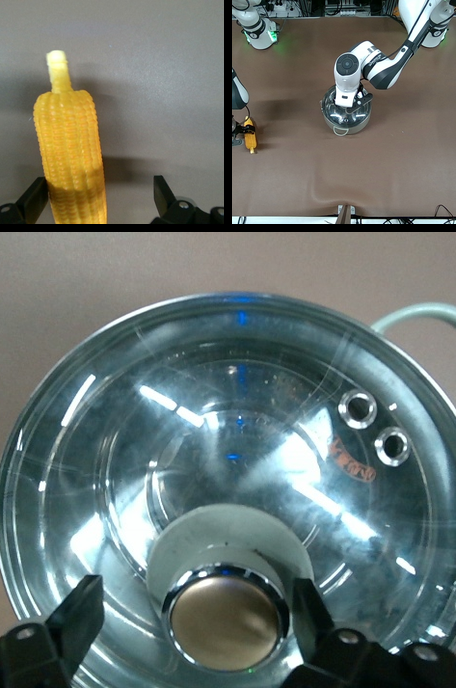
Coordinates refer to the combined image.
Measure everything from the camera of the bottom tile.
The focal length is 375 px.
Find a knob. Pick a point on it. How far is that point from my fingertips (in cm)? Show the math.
Where the fingertips would meet: pixel (198, 601), depth ≈ 16.4 cm
Knob: pixel (228, 616), depth ≈ 12.4 cm
Forward = object depth - fingertip depth = 12.4 - 16.4 = -4.0 cm
Right of the fingertips ≈ 1.3 cm
Down from the fingertips ≈ -1.0 cm
Straight-line distance = √(forward² + right² + down²) = √((-4.0)² + 1.3² + (-1.0)²) = 4.3 cm
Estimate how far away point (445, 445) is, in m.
0.167
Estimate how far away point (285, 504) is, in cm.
25.8
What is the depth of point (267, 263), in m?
0.276
